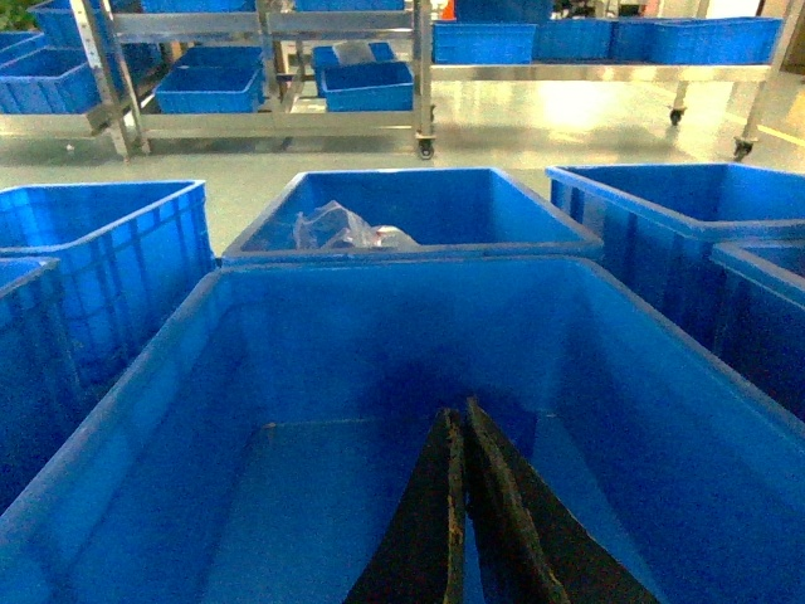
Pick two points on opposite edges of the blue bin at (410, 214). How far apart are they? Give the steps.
Actual size ≈ 34.3 cm
Edge pixels: (257, 217), (559, 212)
Apparent size = √((559 - 257)² + (217 - 212)²) = 302 px
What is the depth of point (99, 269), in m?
0.54
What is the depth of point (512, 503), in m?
0.07
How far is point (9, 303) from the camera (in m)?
0.39
